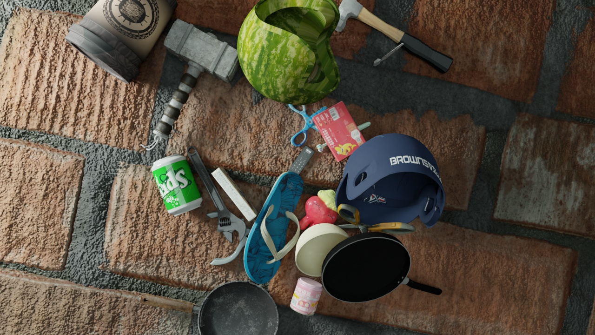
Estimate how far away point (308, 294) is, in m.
1.052
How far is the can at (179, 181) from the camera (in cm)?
105.0
